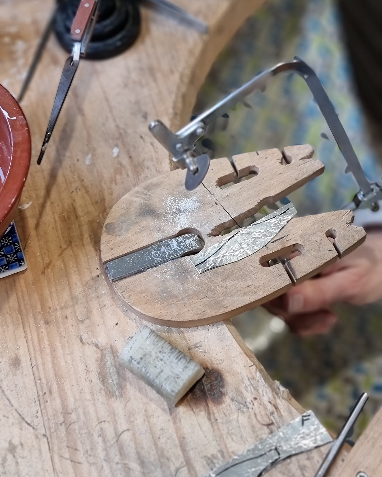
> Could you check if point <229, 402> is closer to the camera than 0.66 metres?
yes
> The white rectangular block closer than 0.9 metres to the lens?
yes
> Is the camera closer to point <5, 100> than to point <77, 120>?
yes
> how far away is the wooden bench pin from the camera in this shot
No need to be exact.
The depth is 0.49 metres.
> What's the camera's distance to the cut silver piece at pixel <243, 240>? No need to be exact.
It's 0.48 metres away.
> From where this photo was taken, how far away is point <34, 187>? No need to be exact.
The depth is 0.52 metres.
